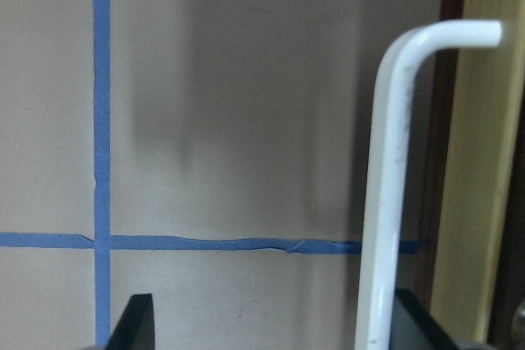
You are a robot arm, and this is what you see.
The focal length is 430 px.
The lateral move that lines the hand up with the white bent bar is 1.7 inches right.
